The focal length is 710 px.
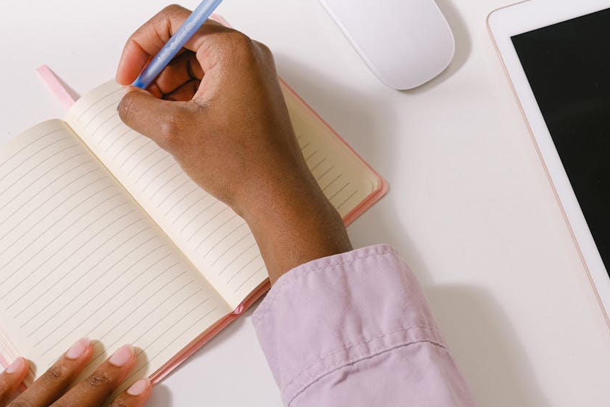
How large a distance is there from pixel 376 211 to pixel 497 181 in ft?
0.36

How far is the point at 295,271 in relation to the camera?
1.72 ft

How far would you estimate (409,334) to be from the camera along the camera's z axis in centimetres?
51

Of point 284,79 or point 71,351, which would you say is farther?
point 284,79

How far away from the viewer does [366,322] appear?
1.68 feet

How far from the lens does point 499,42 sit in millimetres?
662

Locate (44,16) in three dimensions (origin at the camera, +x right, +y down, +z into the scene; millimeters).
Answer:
(-248, -178, 665)

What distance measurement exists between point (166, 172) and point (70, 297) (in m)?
0.13

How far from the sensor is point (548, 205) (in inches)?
24.9

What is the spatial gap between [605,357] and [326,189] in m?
0.26

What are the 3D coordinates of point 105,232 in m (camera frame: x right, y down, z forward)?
(-0.16, 0.02, 0.57)

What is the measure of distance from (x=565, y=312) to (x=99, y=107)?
16.8 inches

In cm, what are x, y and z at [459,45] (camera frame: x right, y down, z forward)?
(14, -15, 69)

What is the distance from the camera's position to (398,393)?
1.61 ft

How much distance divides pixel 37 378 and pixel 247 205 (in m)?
0.21

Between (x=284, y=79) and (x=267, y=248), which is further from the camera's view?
(x=284, y=79)

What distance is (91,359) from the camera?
1.80 ft

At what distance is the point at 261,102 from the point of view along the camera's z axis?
575 mm

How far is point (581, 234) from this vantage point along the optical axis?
0.60 meters

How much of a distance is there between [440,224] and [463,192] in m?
0.04
